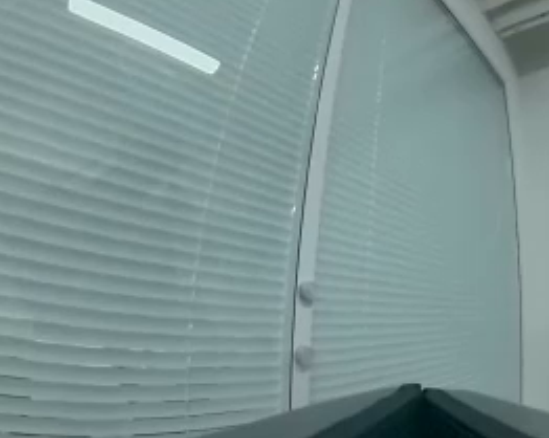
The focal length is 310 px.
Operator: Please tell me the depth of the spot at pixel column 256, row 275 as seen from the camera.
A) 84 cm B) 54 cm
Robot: B
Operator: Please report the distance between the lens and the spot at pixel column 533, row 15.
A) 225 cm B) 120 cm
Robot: B
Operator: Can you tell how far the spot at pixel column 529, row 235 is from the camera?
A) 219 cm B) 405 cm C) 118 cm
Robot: C
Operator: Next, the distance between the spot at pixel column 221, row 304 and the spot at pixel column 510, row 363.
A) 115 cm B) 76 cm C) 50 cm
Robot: A
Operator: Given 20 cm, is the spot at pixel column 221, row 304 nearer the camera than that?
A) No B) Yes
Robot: A
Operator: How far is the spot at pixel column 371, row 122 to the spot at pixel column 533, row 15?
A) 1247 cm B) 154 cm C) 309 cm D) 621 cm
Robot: B
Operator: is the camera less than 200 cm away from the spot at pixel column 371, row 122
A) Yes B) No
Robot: A
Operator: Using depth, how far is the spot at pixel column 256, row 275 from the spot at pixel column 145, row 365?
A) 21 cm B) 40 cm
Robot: A
